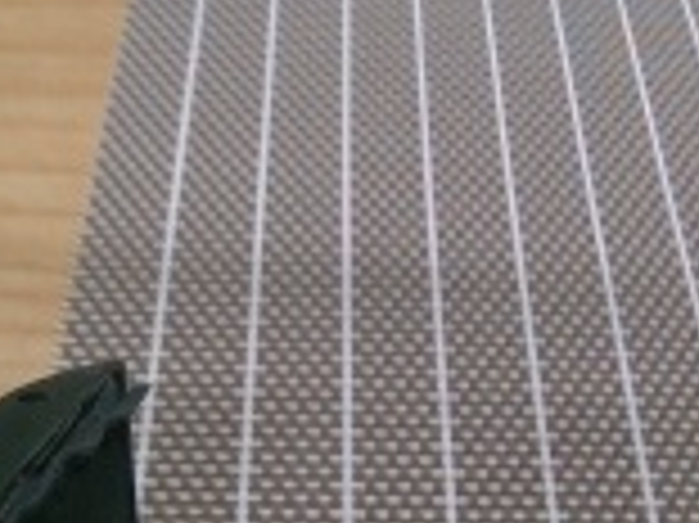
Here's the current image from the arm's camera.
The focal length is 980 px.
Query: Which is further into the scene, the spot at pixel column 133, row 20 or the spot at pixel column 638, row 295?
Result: The spot at pixel column 133, row 20, I'd say.
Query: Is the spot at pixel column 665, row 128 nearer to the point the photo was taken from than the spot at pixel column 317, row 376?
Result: no
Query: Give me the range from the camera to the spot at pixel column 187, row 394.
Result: The camera is 5.1 inches from the spot at pixel column 187, row 394.
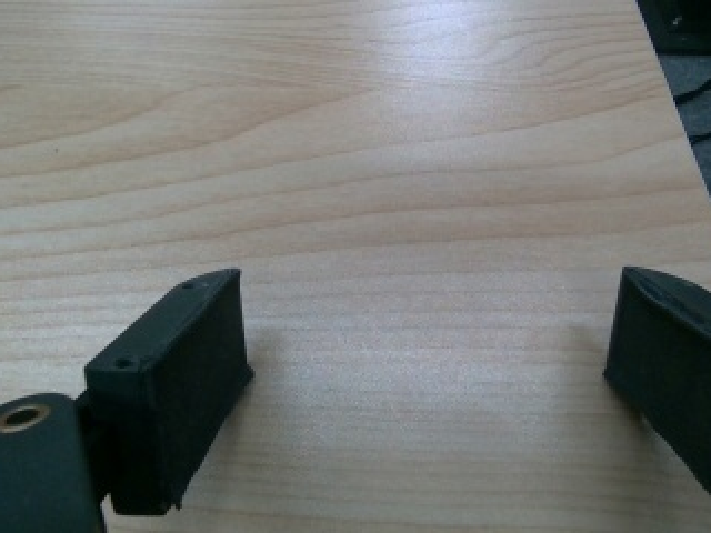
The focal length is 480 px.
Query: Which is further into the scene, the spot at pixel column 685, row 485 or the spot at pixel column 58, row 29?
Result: The spot at pixel column 58, row 29, I'd say.
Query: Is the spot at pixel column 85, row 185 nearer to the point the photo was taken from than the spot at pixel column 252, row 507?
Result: no
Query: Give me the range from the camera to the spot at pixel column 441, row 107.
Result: The camera is 5.5 inches from the spot at pixel column 441, row 107.
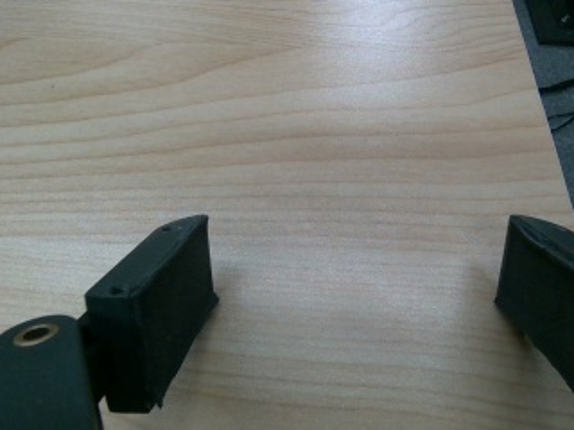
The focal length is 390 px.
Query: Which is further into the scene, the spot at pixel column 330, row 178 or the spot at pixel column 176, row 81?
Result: The spot at pixel column 176, row 81, I'd say.
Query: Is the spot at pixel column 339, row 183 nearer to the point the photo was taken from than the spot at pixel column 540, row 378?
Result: no
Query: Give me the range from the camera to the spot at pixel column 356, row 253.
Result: The camera is 4.3 inches from the spot at pixel column 356, row 253.
